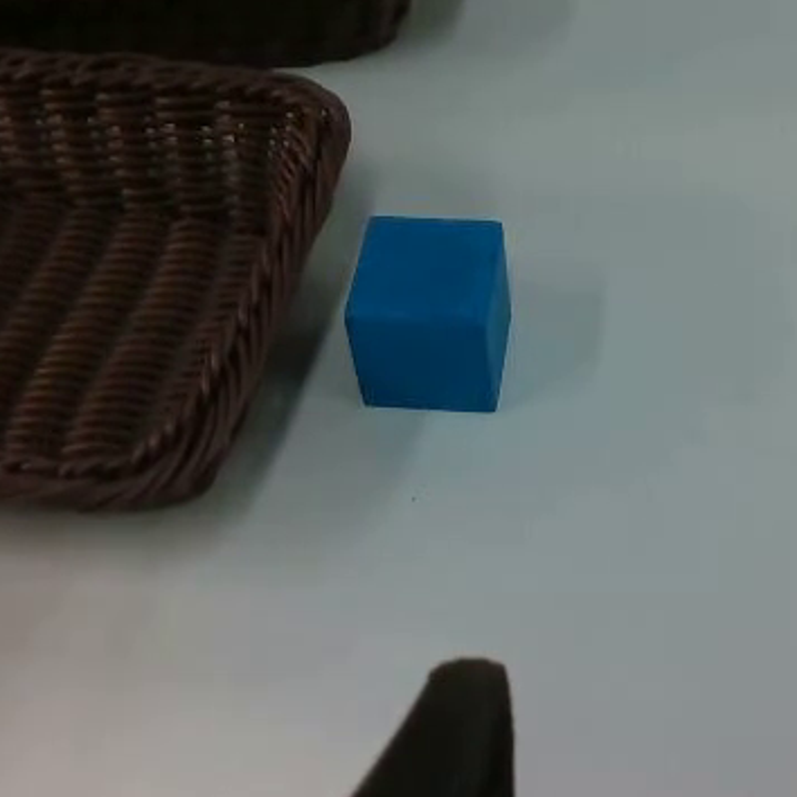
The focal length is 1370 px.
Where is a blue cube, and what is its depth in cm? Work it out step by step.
Position in the image: (431, 314)
Edges: (425, 409), (430, 220)
Size in pixels = sqrt((430 - 425)^2 + (409 - 220)^2) = 189 px
True size ≈ 6.8 cm
Depth = focal length * true size / size in pixels = 1370 * 6.8 / 189 = 49.3 cm
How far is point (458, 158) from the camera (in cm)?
58.3
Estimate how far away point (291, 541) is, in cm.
46.4
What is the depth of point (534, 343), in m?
0.52
